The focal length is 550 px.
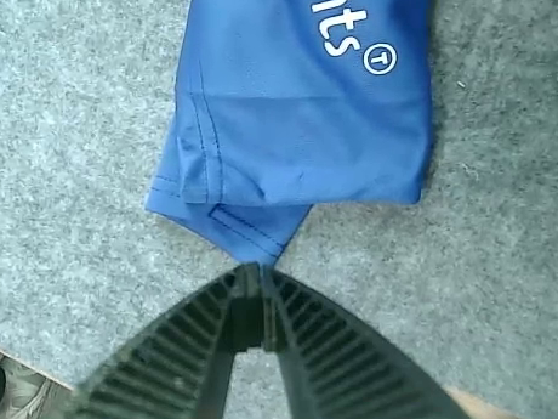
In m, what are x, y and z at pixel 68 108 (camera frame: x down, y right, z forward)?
(-0.050, -0.105, 0.275)

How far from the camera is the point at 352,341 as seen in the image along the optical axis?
0.335 ft

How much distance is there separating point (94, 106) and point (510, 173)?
0.199 meters

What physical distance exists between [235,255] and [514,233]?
12.6 centimetres

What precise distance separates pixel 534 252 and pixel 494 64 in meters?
0.083

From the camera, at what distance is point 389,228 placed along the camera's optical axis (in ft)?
0.823

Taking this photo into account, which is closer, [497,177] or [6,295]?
[497,177]

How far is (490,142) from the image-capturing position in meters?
0.236

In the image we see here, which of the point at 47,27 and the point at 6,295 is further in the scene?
the point at 6,295

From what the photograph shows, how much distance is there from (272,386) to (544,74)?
0.626 feet

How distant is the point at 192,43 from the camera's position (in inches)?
9.21

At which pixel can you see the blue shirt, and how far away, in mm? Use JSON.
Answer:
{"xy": [307, 74], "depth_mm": 223}

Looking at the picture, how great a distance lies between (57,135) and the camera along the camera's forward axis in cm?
27.8

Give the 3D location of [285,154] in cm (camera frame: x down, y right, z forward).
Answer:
(-2.4, 0.3, 23.8)

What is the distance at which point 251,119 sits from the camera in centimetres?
23.4

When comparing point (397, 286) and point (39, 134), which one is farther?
point (39, 134)

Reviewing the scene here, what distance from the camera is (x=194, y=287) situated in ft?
0.897

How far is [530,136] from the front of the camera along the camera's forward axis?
23.2 cm
